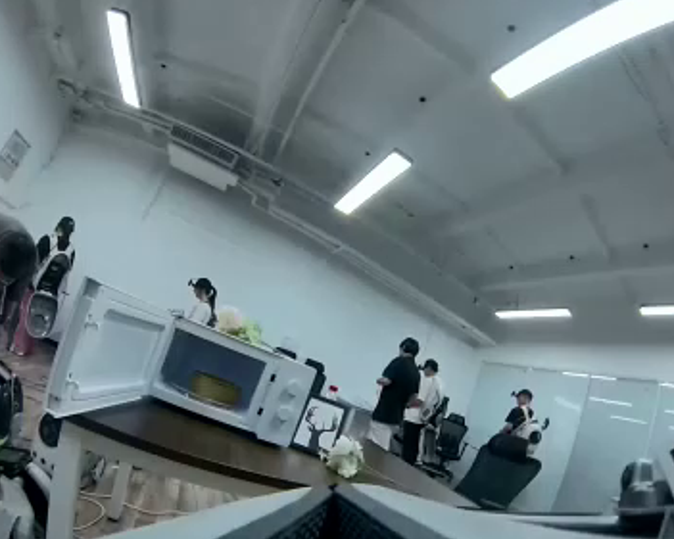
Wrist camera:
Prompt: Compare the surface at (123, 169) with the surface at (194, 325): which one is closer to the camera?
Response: The surface at (194, 325)

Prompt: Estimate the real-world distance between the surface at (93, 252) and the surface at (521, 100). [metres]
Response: Approximately 5.31m

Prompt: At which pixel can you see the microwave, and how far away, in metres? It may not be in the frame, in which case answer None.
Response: (233, 373), 0.98m

